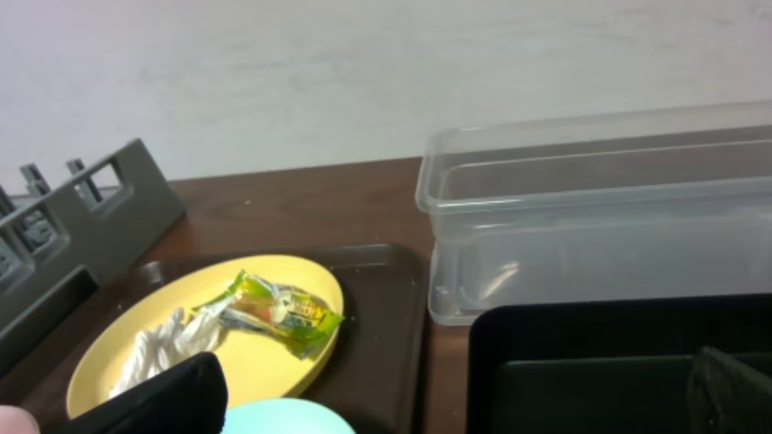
Q: how far is the wrapper at 285,310 in front of gripper along the direction its pointing
[A] 140 mm
[B] 222 mm
[C] 351 mm
[D] 88 mm
A: [B] 222 mm
Q: What distance along the pointing axis separates the jaws from the plate at 258,373?
[A] 105 mm
[B] 173 mm
A: [B] 173 mm
Q: Which side of the fingers is the plate at 258,373 on, and how far over?
[A] left: 130 mm
[B] right: 130 mm
A: [A] left: 130 mm
Q: sideways offset the wrapper at 285,310 vs gripper
[A] left: 124 mm
[B] right: 124 mm
A: [A] left: 124 mm
